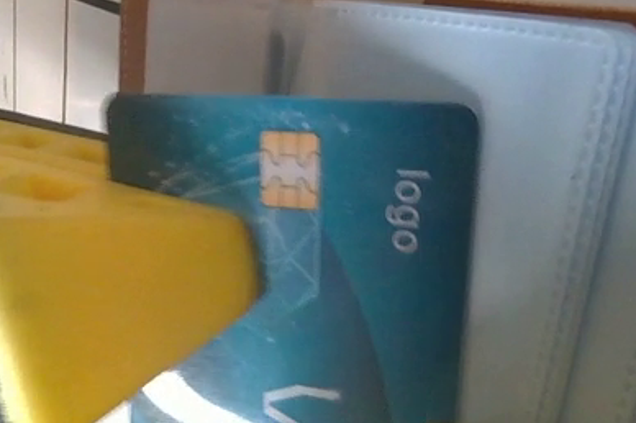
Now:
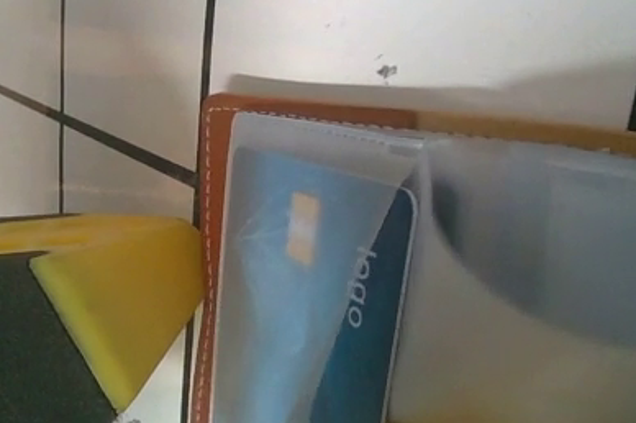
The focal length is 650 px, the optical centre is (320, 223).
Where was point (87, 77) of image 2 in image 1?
out of view
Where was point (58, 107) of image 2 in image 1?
out of view
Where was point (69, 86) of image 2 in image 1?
out of view
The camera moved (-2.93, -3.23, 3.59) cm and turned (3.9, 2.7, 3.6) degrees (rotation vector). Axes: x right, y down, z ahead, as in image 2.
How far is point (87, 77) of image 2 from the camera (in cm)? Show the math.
Same point in image 1: out of view, so can't triangulate
Estimated depth ≈ 20.4 cm
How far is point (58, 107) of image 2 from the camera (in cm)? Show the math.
Same point in image 1: out of view, so can't triangulate
Estimated depth ≈ 22.9 cm
